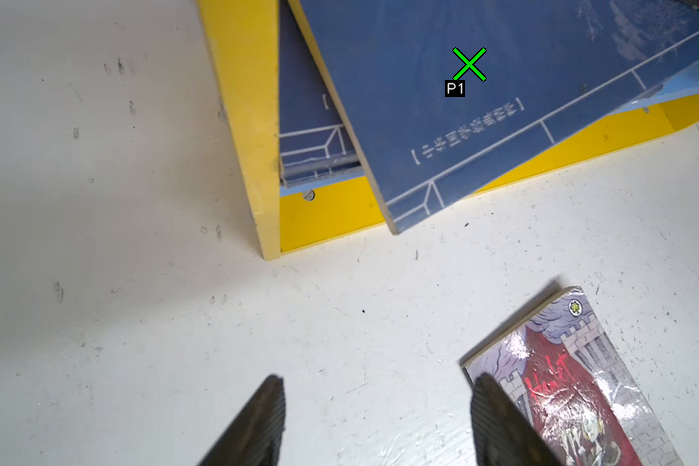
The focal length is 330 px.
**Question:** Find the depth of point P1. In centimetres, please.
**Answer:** 12.6

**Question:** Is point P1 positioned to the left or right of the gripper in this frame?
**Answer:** right

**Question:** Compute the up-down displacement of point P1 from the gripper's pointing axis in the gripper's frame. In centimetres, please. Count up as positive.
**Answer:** 7.4

